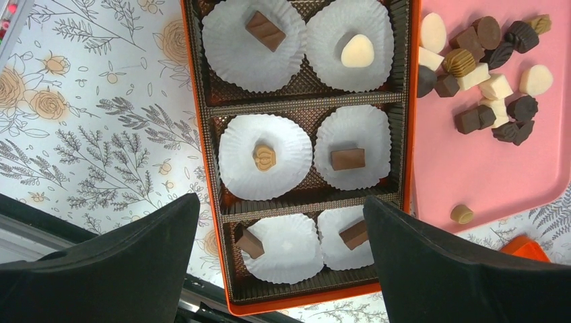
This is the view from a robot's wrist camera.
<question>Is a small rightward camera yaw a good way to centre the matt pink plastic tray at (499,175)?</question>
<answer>yes</answer>
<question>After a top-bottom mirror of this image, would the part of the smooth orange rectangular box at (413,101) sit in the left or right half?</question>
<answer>right</answer>
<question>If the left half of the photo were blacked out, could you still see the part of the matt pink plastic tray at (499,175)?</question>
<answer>yes</answer>
